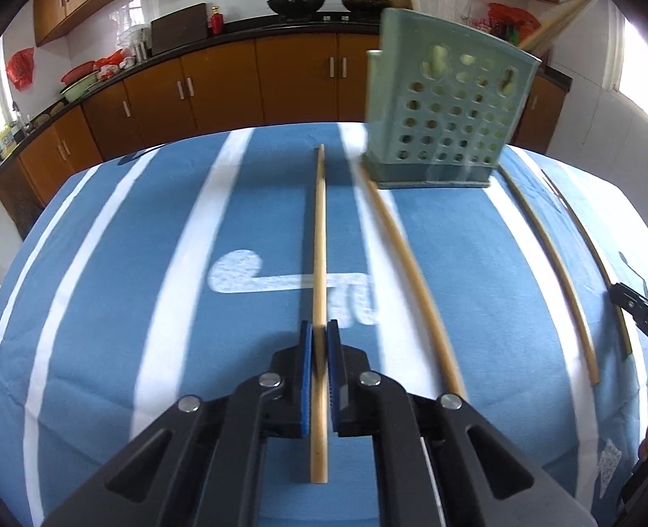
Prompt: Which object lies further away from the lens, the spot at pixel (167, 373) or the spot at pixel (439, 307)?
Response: spot at pixel (439, 307)

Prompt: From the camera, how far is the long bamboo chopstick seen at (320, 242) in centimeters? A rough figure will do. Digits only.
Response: 16

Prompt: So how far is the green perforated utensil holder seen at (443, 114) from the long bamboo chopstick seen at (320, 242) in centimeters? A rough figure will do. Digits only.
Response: 13

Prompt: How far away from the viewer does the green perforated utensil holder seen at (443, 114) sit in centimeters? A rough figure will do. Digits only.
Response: 15

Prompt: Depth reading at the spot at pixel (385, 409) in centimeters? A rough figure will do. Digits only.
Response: 6

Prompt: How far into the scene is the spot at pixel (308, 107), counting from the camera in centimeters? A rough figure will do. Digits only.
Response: 115

